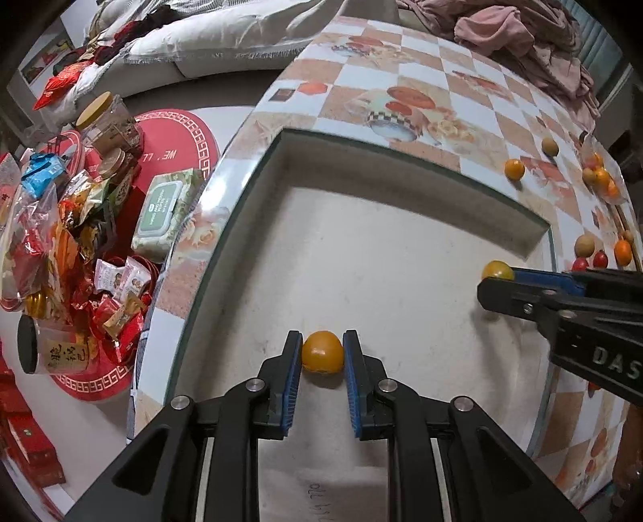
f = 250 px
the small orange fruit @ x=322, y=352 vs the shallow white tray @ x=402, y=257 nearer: The small orange fruit.
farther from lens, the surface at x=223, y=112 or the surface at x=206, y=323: The surface at x=223, y=112.
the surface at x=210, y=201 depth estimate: 6 inches.
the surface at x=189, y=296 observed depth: 6 inches.
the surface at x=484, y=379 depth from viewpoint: 5 inches.
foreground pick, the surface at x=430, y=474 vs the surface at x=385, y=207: The surface at x=430, y=474.
